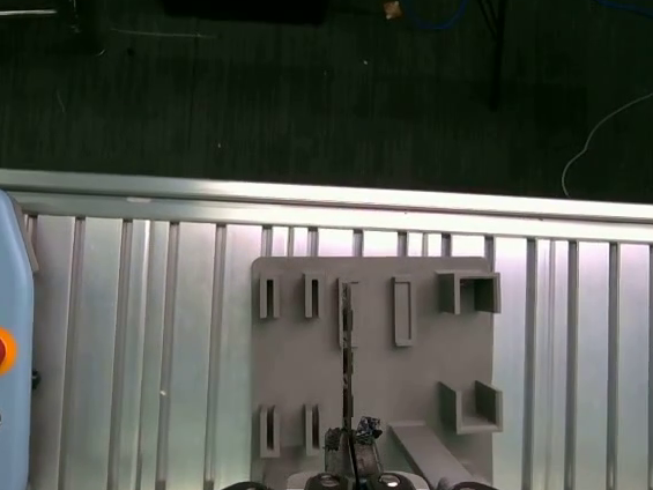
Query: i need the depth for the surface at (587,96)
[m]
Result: 1.308
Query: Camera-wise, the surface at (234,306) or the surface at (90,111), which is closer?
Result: surface at (234,306)
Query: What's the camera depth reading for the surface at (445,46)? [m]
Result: 1.262
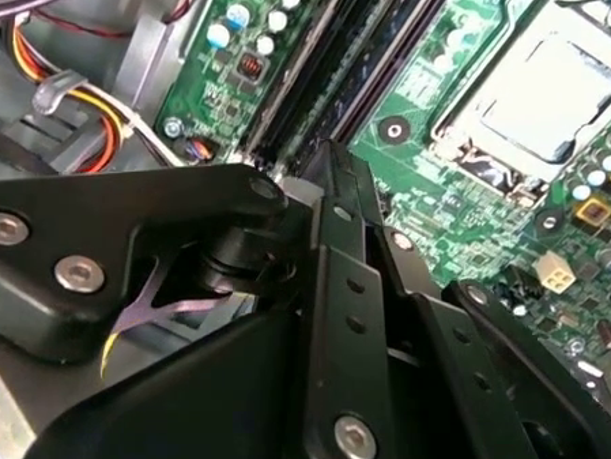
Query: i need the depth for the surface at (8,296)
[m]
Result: 0.068
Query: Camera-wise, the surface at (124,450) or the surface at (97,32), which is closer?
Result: surface at (124,450)
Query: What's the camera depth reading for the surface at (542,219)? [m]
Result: 0.219
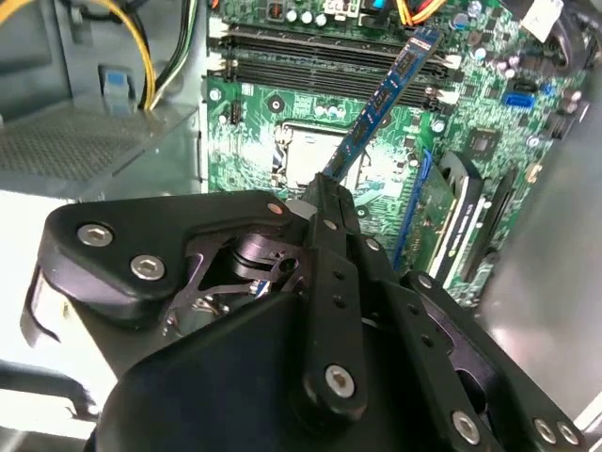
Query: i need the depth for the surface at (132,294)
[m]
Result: 0.068
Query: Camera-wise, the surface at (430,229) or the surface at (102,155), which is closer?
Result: surface at (102,155)
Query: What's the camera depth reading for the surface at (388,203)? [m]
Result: 0.293
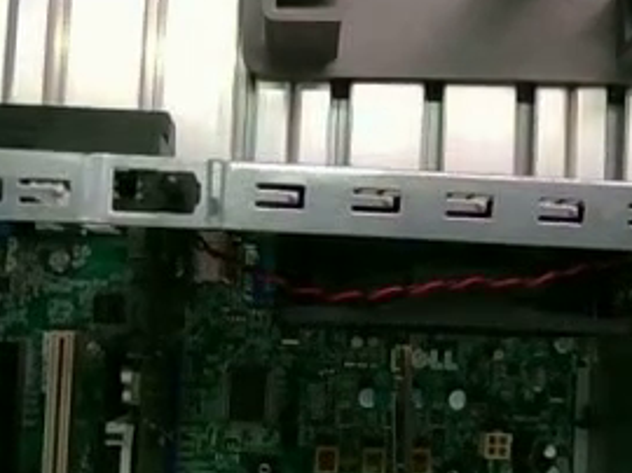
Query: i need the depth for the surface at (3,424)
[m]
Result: 0.355
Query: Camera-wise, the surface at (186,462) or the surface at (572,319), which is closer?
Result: surface at (572,319)
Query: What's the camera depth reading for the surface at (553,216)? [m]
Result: 0.218
